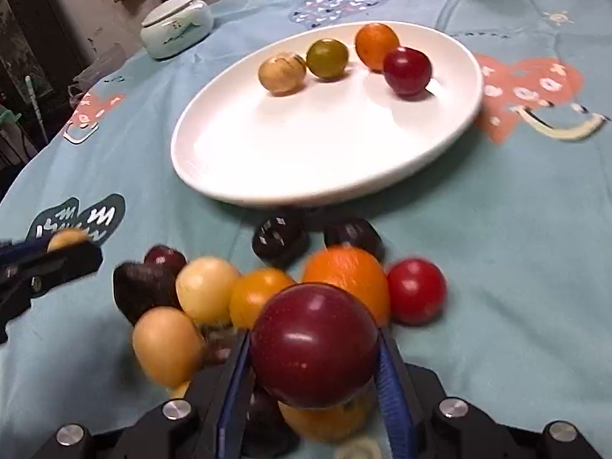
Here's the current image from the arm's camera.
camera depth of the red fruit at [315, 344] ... 9.7 cm
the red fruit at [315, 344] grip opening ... 3.7 cm
